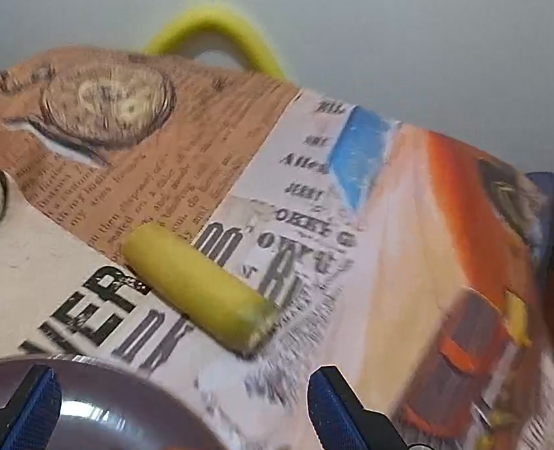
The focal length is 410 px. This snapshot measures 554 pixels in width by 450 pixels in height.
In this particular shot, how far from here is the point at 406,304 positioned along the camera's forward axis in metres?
0.27

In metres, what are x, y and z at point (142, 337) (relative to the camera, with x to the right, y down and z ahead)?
(-0.081, 0.069, 0.234)

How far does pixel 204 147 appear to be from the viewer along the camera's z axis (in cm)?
36.2

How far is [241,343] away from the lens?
0.757ft

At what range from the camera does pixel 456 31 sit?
0.97 metres

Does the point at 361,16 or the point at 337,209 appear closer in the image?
the point at 337,209

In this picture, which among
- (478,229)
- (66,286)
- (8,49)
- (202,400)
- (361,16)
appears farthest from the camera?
(8,49)

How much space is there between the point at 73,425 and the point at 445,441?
22.1cm

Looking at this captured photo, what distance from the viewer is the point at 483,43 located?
0.98m

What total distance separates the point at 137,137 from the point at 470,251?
0.31 m

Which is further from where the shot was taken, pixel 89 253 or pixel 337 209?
pixel 337 209

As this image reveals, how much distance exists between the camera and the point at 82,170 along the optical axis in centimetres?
31.5

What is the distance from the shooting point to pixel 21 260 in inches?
9.71

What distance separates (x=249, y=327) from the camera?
0.23 metres

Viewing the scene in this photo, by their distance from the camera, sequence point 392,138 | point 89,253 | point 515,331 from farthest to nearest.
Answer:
point 392,138 > point 515,331 > point 89,253

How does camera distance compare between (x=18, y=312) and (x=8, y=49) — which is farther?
(x=8, y=49)

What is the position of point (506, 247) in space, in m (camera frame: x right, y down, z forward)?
(0.215, 0.014, 0.338)

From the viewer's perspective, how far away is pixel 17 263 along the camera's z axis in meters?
0.24

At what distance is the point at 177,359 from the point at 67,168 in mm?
192

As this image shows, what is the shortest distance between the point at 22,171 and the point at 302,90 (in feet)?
1.02

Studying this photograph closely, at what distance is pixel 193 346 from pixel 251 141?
8.43 inches

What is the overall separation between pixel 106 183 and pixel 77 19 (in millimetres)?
1043

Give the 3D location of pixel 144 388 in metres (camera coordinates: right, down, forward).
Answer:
(-0.067, 0.085, 0.194)
